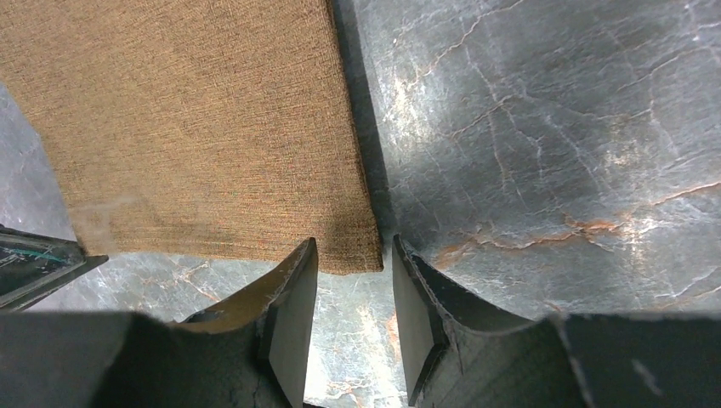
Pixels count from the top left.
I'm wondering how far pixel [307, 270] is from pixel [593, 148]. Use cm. 9.1 centimeters
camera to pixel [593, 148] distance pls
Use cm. 10.5 centimeters
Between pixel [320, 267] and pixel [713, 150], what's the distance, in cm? 13.9 centimeters
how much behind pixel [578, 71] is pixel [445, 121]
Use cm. 2.3 centimeters
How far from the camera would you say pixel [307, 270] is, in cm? 11.4 centimeters
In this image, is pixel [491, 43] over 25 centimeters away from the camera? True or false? false
